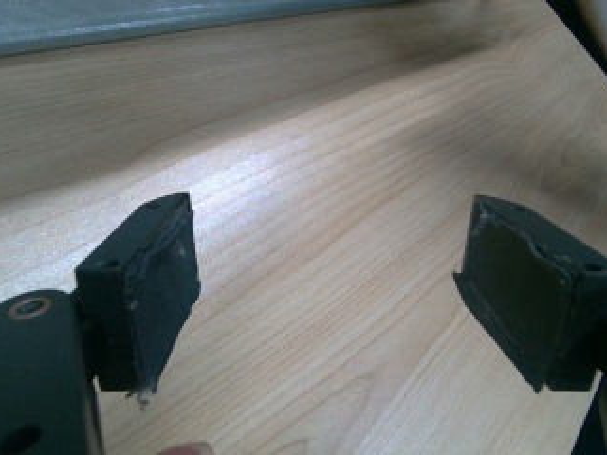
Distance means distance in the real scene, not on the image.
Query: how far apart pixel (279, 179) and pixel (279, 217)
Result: A straight line from pixel (279, 179) to pixel (279, 217) would be 0.020 m long.
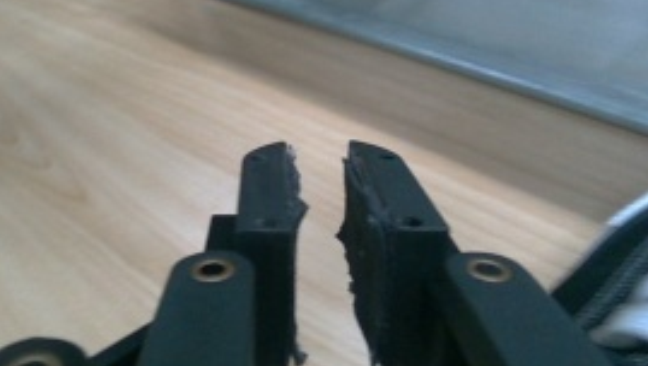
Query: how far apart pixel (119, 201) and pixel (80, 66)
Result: A straight line from pixel (119, 201) to pixel (80, 66) would be 0.143 m long.
